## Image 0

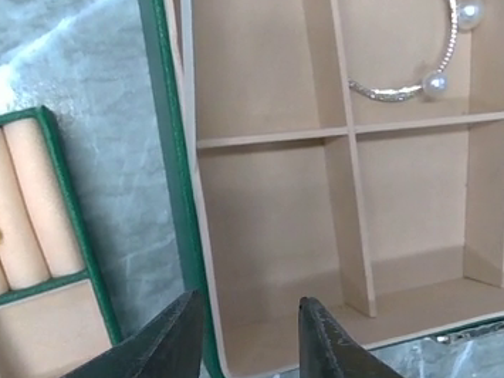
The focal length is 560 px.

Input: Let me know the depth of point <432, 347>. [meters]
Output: 0.285 m
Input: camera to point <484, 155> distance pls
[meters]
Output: 0.269 m
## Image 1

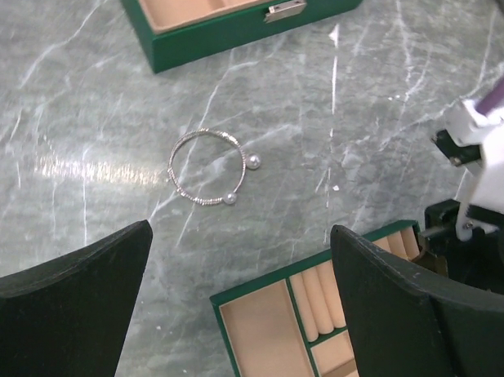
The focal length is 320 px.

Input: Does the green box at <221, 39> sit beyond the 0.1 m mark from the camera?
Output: yes
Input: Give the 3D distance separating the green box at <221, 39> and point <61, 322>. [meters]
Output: 0.256 m
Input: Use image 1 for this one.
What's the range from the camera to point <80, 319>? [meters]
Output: 0.089 m
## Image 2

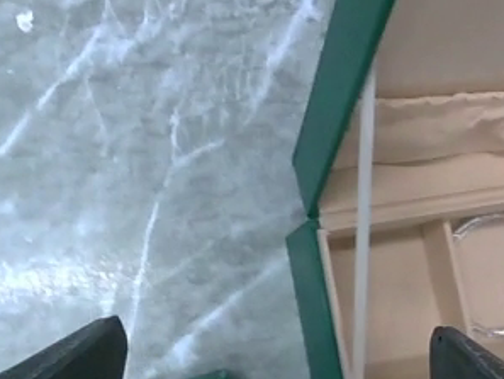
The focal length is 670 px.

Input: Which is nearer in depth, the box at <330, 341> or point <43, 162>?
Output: the box at <330, 341>
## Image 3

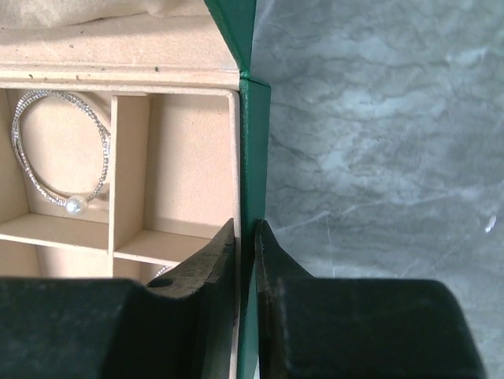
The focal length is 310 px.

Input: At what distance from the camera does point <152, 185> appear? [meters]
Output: 0.177 m
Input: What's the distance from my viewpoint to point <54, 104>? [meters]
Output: 0.177 m
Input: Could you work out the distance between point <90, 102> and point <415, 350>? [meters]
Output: 0.189 m
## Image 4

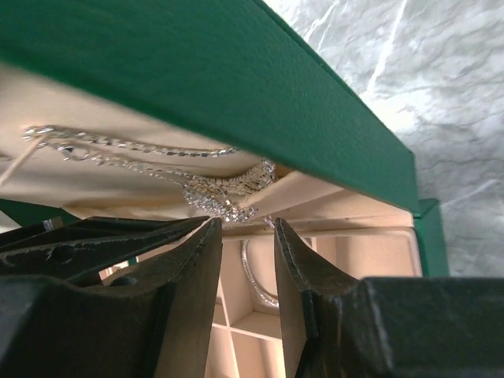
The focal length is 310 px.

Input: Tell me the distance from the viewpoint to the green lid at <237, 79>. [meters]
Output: 0.046 m
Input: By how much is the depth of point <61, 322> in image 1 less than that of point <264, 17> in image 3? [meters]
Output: 0.071 m
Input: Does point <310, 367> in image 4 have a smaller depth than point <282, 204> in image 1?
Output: yes
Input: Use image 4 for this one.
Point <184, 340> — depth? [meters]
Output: 0.082 m
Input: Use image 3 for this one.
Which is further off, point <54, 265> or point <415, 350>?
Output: point <54, 265>
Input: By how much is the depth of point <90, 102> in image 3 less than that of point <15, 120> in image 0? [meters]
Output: 0.044 m
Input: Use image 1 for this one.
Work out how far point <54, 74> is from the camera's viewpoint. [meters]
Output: 0.263 m
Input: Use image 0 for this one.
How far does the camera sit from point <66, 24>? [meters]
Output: 0.238 m
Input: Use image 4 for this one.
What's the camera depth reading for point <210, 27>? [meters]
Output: 0.043 m
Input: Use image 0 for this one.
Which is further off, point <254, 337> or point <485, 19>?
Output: point <485, 19>
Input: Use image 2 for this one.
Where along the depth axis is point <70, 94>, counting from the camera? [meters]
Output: 0.345 m
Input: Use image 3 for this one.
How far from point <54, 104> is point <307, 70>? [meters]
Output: 0.145 m
